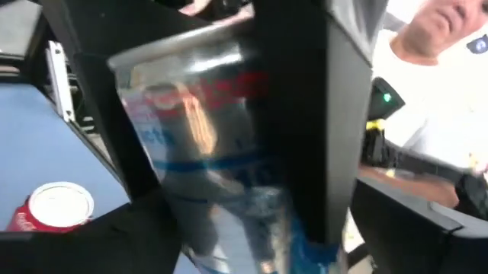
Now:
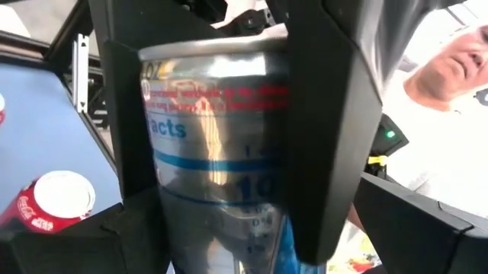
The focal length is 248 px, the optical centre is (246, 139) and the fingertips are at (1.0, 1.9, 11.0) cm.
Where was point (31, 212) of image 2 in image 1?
[31, 226]
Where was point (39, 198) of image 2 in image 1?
[36, 212]
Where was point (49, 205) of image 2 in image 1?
[47, 217]
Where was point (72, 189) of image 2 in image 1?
[69, 199]
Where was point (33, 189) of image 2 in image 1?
[29, 205]
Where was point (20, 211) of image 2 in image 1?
[21, 226]
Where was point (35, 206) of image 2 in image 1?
[34, 220]
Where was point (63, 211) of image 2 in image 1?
[63, 221]
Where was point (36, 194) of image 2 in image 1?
[32, 209]
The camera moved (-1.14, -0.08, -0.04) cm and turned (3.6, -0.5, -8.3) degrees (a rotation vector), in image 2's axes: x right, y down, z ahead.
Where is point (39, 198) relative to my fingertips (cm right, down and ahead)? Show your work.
Same point in image 1: (36, 212)
Lens distortion: small
With the camera's turn undone = (36, 212) rotated by (-3.6, 0.5, 8.3) degrees = (27, 197)
Shift in x = 27 − 39 = -12 px
Pixels from centre = 27 − 246 = -219 px
Depth = (focal length × move right − pixels from centre × move ahead) ÷ shift = (248 × (-1.14) − (-219) × (-0.04)) ÷ (-12) = (-282.72 − 8.76) ÷ (-12) = -291.48 ÷ (-12) = 24.3 cm
Right of the camera ≈ -20.6 cm
Down from the camera ≈ 5.9 cm
From the fingertips = (right, down, depth) − fingertips = (-20.6, 5.9, 24.3) − (1.0, 1.9, 11.0) = (-21.6, 4.0, 13.3) cm
Between the fingers? no
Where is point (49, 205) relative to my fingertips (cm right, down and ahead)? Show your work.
Same point in image 1: (47, 217)
Lens distortion: small
With the camera's turn undone = (47, 217) rotated by (-3.6, 0.5, 8.3) degrees = (37, 204)
Shift in x = 37 − 49 = -12 px
Pixels from centre = 37 − 246 = -209 px
Depth = (focal length × move right − pixels from centre × move ahead) ÷ shift = (248 × (-1.14) − (-209) × (-0.04)) ÷ (-12) = (-282.72 − 8.36) ÷ (-12) = -291.08 ÷ (-12) = 24.3 cm
Right of the camera ≈ -19.6 cm
Down from the camera ≈ 6.6 cm
From the fingertips = (right, down, depth) − fingertips = (-19.6, 6.6, 24.3) − (1.0, 1.9, 11.0) = (-20.6, 4.7, 13.3) cm
Between the fingers? no
